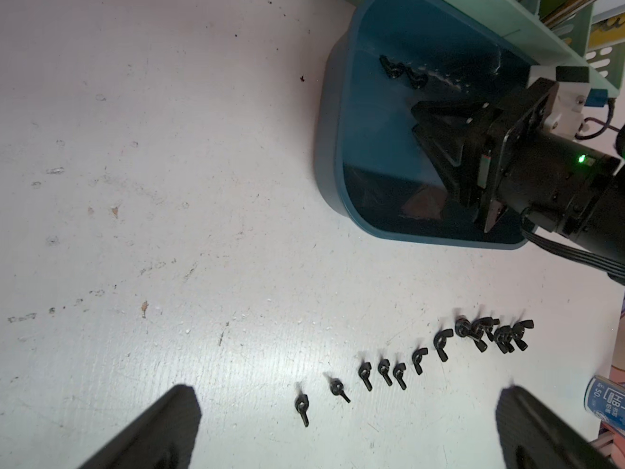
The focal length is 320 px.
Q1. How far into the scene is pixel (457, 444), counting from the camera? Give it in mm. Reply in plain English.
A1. From the lens, pixel (457, 444) is about 383mm away.

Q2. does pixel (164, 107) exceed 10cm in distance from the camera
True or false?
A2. true

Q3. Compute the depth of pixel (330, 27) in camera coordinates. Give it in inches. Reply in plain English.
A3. The depth of pixel (330, 27) is 9.9in.

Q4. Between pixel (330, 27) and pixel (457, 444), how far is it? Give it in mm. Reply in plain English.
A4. Measured point to point, pixel (457, 444) and pixel (330, 27) are 452mm apart.

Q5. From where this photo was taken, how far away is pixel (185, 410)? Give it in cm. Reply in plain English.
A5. The distance from the camera to pixel (185, 410) is 9.6cm.

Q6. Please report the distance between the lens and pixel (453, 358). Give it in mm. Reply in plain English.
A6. From the viewpoint of this photo, pixel (453, 358) is 361mm away.

